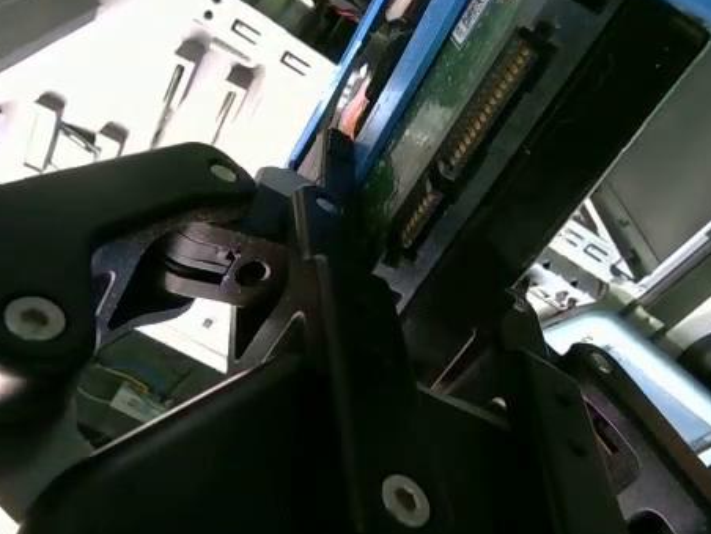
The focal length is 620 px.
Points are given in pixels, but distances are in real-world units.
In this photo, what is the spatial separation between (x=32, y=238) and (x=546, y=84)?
7.9 centimetres

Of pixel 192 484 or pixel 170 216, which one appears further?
pixel 170 216

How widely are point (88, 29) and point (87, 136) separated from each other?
78 mm

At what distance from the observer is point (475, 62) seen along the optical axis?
0.357 ft

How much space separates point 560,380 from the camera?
104mm

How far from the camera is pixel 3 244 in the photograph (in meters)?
0.073

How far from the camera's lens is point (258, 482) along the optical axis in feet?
0.229

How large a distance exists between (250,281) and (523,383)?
51 millimetres

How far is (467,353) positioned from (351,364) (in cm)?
4.9

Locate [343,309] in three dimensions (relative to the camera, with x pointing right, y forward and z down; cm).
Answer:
(-0.2, 9.0, 0.6)

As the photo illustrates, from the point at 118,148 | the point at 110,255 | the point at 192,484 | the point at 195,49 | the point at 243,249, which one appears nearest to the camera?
the point at 192,484

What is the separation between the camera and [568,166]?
10.5 centimetres

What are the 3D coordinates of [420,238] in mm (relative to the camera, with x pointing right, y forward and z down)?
(12, 117, -5)

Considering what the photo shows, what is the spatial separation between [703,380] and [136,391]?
1.557 meters

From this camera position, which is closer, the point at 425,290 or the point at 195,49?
the point at 425,290

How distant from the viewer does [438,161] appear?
11.2cm

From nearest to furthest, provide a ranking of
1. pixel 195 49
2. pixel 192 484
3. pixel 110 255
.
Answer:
pixel 192 484
pixel 110 255
pixel 195 49

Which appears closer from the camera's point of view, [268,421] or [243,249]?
[268,421]

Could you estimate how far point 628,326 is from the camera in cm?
49.5

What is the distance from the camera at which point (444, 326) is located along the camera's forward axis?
0.123 m

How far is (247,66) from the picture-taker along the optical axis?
403mm

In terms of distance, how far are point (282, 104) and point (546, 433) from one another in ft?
1.228

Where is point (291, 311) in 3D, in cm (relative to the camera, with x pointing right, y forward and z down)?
(-1.0, 10.0, 0.7)
